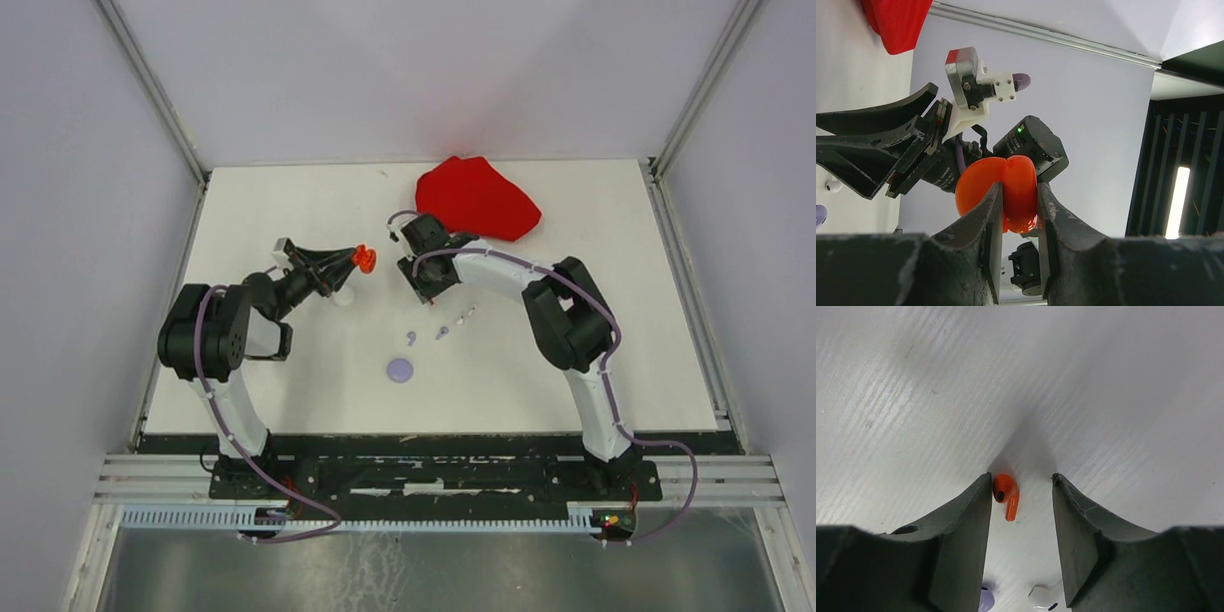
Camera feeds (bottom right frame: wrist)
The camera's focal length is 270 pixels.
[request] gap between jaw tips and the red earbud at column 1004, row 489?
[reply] 12 mm.
